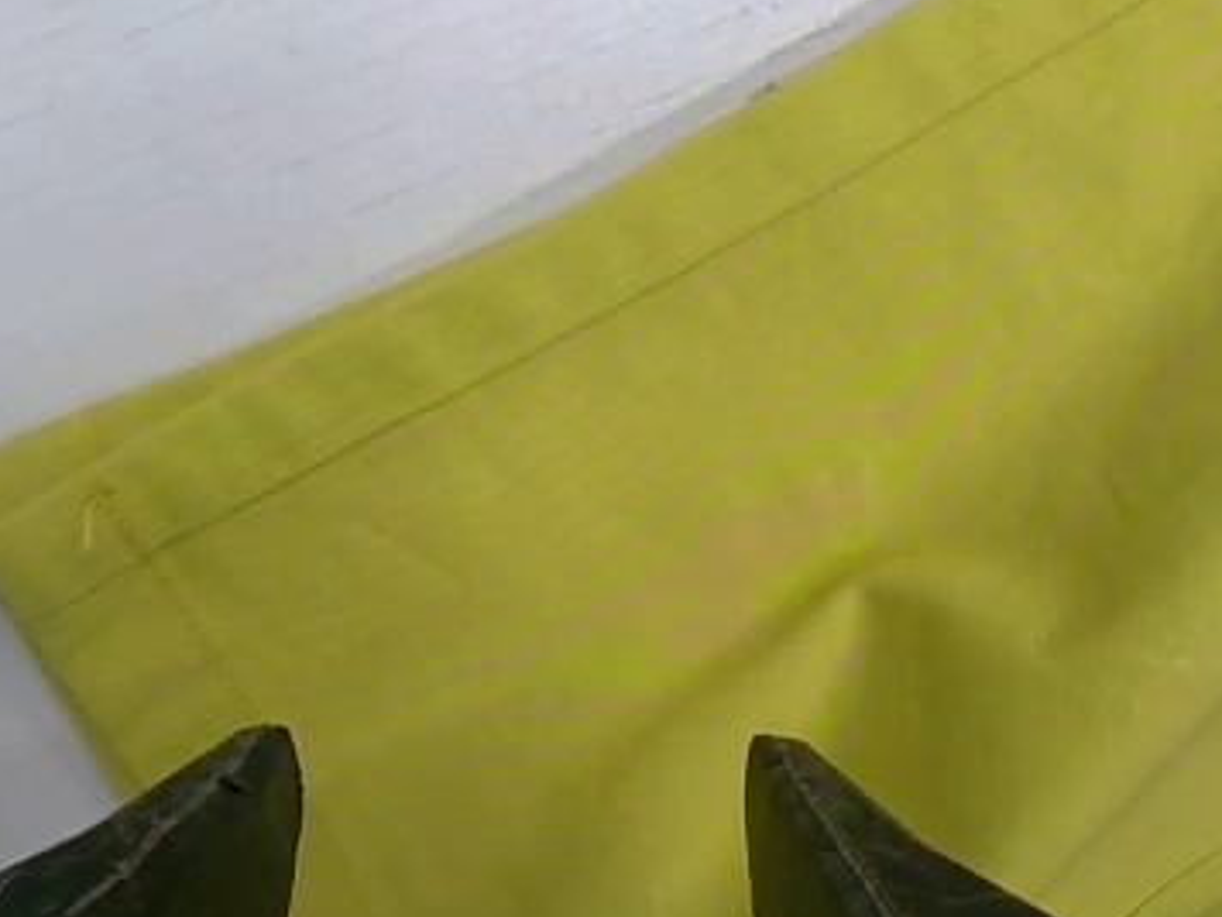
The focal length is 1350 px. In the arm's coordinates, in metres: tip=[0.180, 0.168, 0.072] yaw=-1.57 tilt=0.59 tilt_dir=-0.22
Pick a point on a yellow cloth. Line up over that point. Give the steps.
Yellow cloth: pixel (1120, 413)
Spot straight below the gripper: (475, 607)
Gap right in the image ≈ 0.101 m
Gap up in the image ≈ 0.028 m
Image right, in the arm's axes = (cos(yaw), sin(yaw)) = (cos(-1.57), sin(-1.57)) = (0.001, -1.000)
Image up, in the arm's axes = (-sin(yaw), cos(yaw)) = (1.000, 0.001)
Move = gap right × image right + gap up × image up = 0.101 × (0.001, -1.000) + 0.028 × (1.000, 0.001) = (0.028, -0.101) m
Goal = tip + move = (0.180, 0.168) + (0.028, -0.101) = (0.208, 0.067) m
Length of the move = √(0.028² + (-0.101)²) = 0.105 m
Already lined up (within 0.02 m)? 0.105 ≥ 0.02, so no
